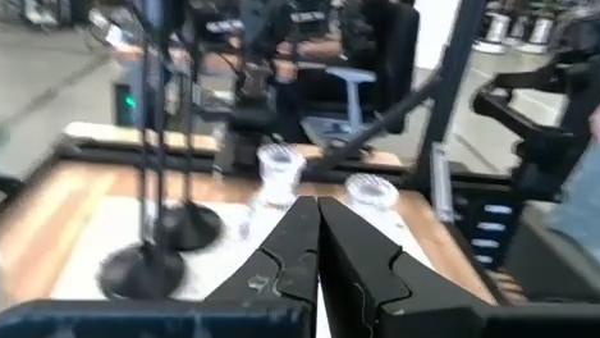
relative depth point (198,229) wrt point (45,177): -33.8 cm
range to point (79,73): 373.4 cm
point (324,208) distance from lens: 9.9 cm
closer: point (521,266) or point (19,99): point (521,266)
